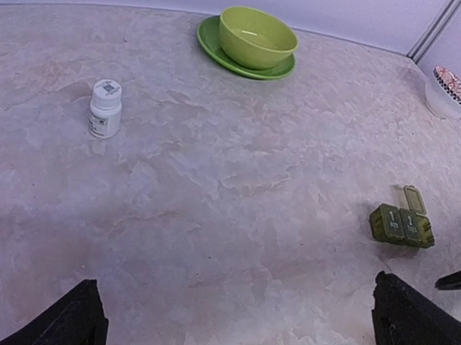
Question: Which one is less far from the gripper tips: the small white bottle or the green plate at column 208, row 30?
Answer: small white bottle

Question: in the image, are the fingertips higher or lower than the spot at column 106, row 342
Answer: higher

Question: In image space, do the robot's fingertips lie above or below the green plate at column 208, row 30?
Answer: below

